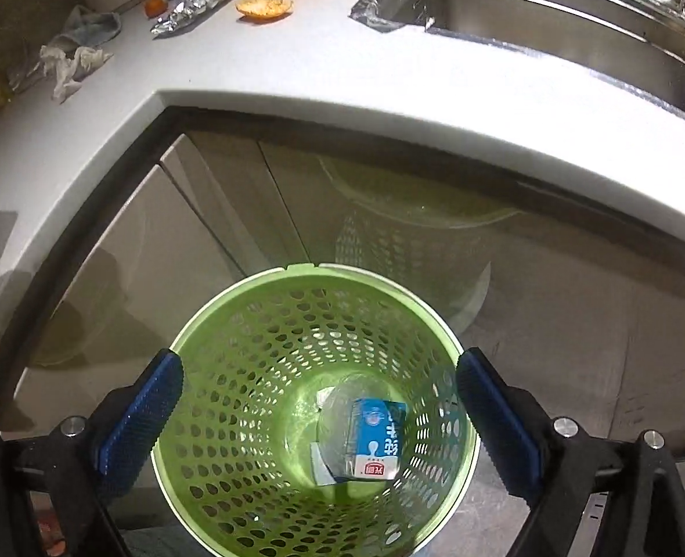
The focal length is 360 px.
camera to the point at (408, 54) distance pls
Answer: ~7.3 in
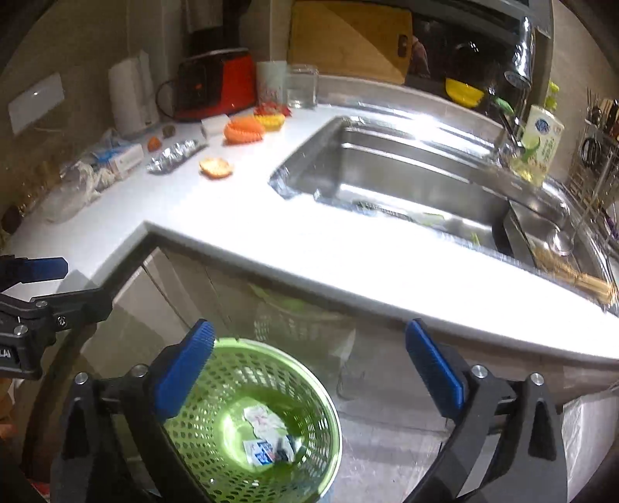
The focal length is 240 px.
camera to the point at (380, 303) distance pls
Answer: ~6.9 in
